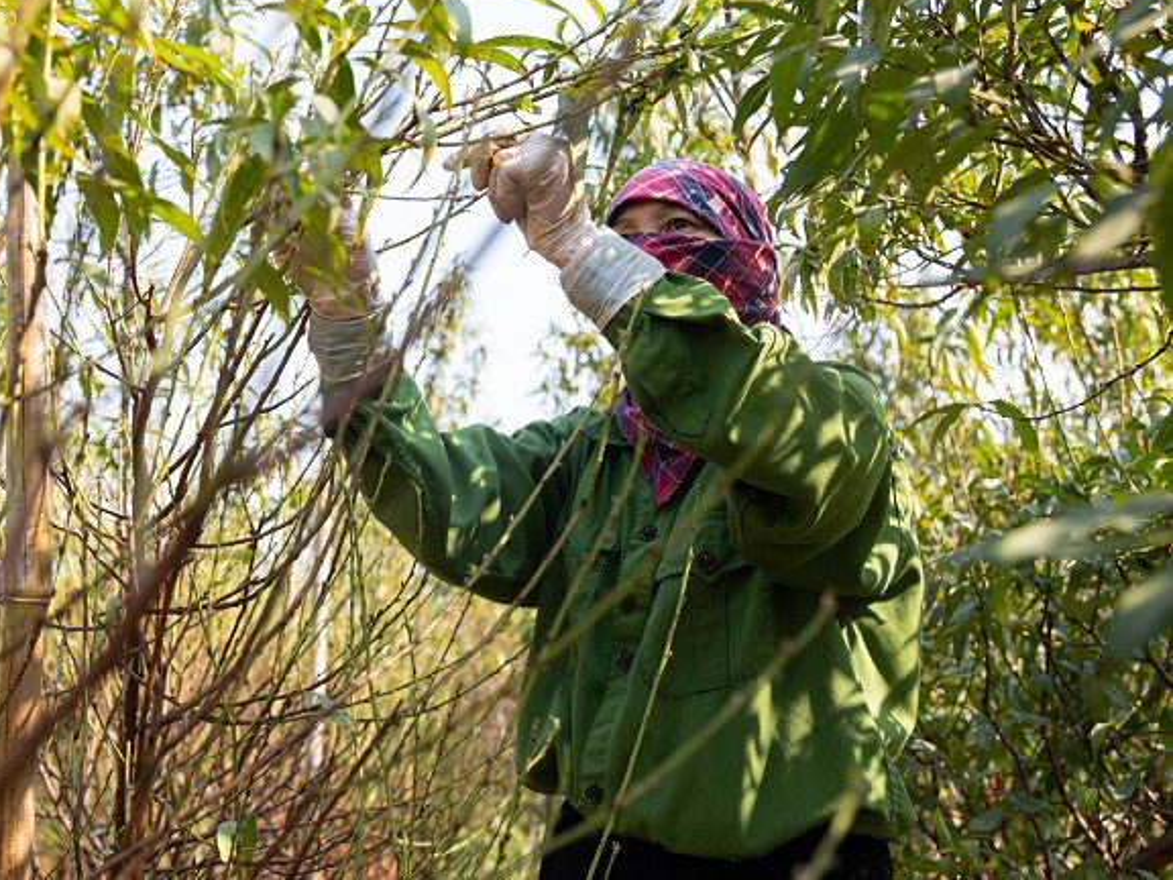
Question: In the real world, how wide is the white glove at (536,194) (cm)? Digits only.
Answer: 10.8

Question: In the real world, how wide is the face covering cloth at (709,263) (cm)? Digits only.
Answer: 24.4

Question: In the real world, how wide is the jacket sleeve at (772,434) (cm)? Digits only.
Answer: 19.3

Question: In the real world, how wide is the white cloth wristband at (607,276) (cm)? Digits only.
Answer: 10.9

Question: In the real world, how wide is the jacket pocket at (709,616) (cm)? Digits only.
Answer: 15.3

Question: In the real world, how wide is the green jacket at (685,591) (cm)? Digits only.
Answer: 60.2

